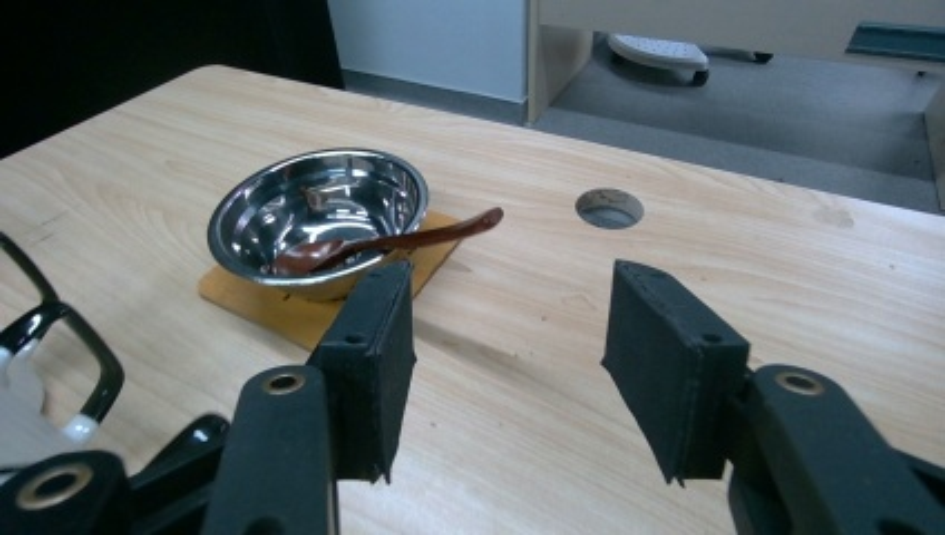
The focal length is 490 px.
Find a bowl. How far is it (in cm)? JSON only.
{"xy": [339, 195], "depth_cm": 35.0}
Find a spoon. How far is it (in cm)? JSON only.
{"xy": [319, 255], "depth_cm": 32.1}
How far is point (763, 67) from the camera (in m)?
1.831
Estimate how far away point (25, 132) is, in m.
1.206
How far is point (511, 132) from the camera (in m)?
0.450
